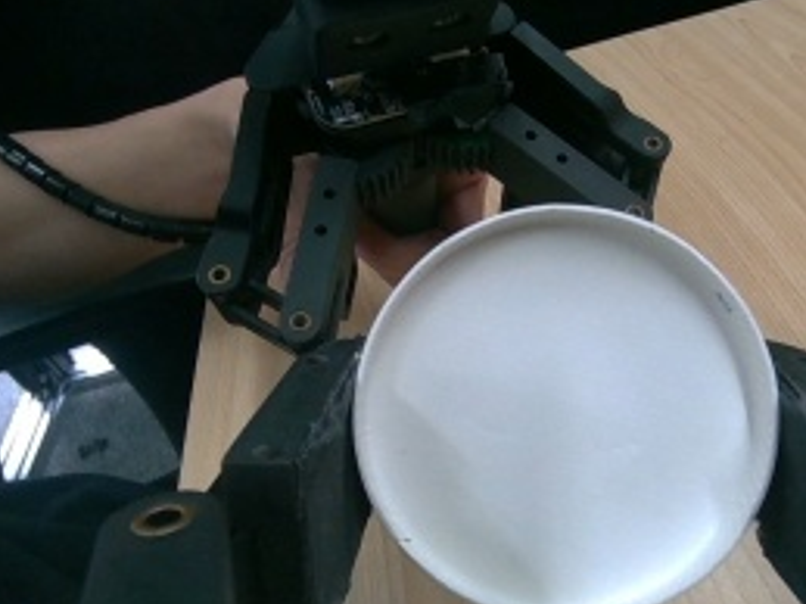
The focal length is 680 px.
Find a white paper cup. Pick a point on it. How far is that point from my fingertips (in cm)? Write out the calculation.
Where the fingertips would meet: pixel (547, 387), depth ~ 11.2 cm
White paper cup: pixel (564, 406), depth ~ 8.8 cm
Ahead = object depth - fingertip depth = 8.8 - 11.2 = -2.4 cm
Right of the fingertips ~ 0.0 cm
Down from the fingertips ~ 0.1 cm
Straight-line distance = sqrt(ahead**2 + right**2 + down**2) = sqrt((-2.4)**2 + 0.0**2 + 0.1**2) = 2.4 cm
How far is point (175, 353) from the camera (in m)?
0.473
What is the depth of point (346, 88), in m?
0.176
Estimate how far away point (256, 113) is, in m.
0.168
